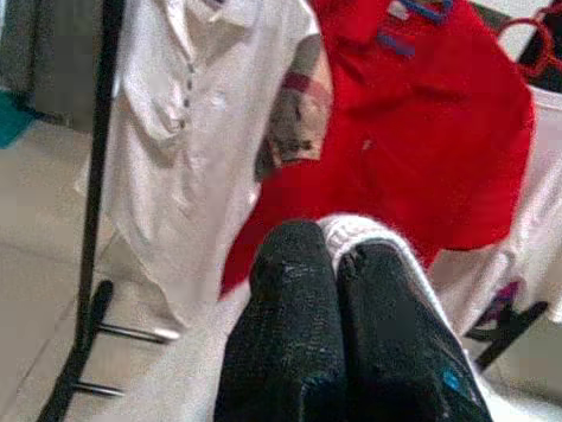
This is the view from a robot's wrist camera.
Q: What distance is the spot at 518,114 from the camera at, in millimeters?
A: The spot at 518,114 sits about 525 millimeters away.
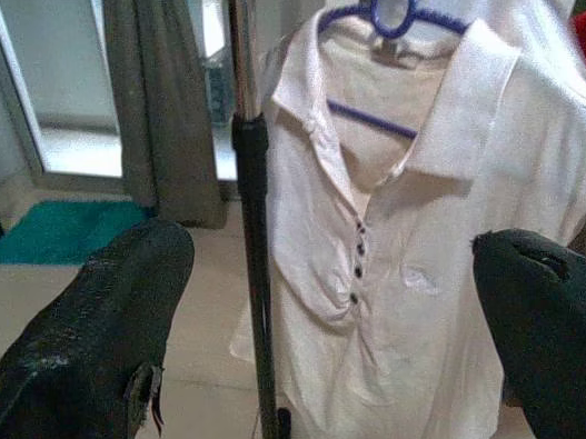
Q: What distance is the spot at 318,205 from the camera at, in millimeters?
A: The spot at 318,205 sits about 443 millimeters away.
